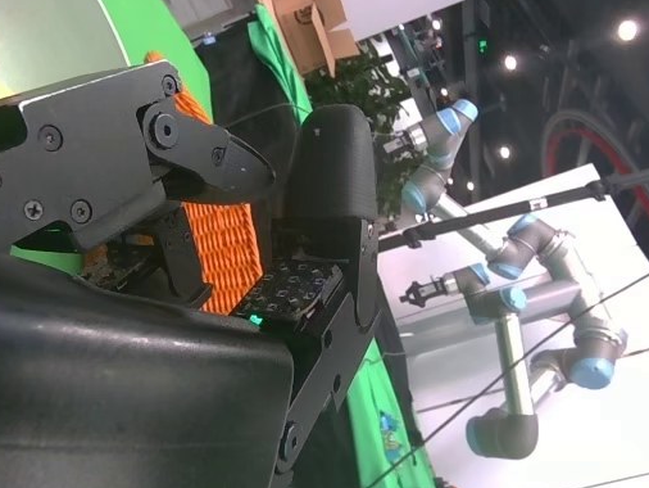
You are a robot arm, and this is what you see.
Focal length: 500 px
[request] What distance separates the spot at (490, 36) from the camera?
[reply] 17.9 ft
[request] How far away from the viewer does the spot at (577, 421) sit?
[reply] 6.0 ft
[request] Between the spot at (291, 96) and the spot at (536, 28), what's closest to the camera?
[reply] the spot at (291, 96)
[request] depth check: the spot at (272, 34) vs the spot at (588, 261), which is farther
[reply] the spot at (588, 261)
